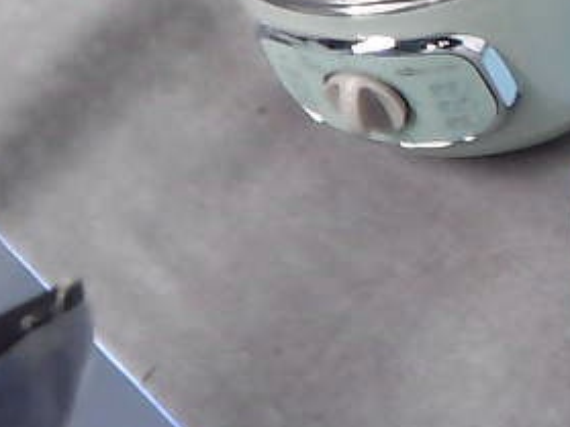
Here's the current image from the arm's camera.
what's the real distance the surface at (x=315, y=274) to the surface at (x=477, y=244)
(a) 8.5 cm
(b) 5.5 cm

(a)

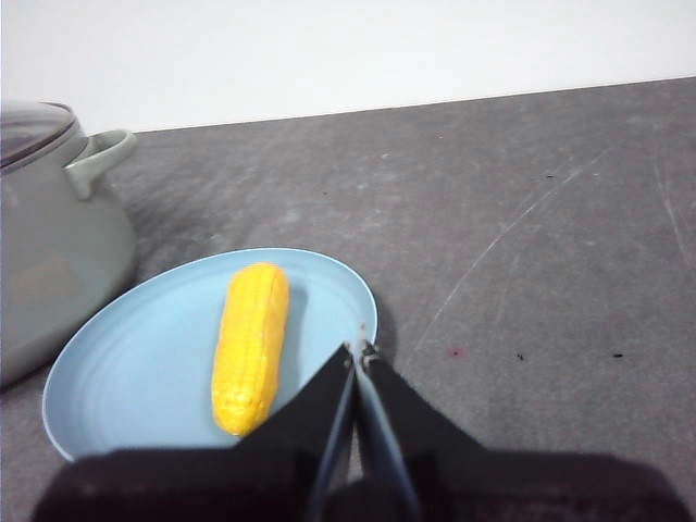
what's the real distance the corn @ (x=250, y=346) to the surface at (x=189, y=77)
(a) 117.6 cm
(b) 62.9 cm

(b)

